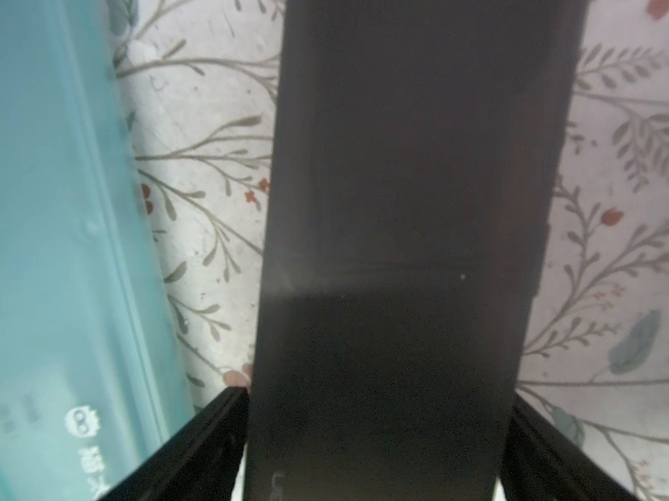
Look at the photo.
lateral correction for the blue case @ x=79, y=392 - Left.
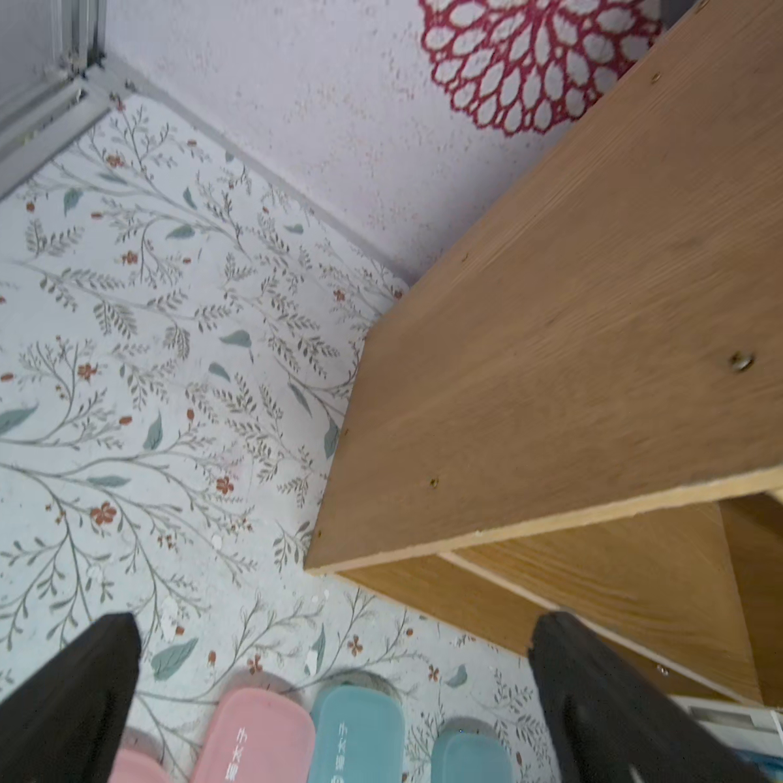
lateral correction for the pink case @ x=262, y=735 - Left.
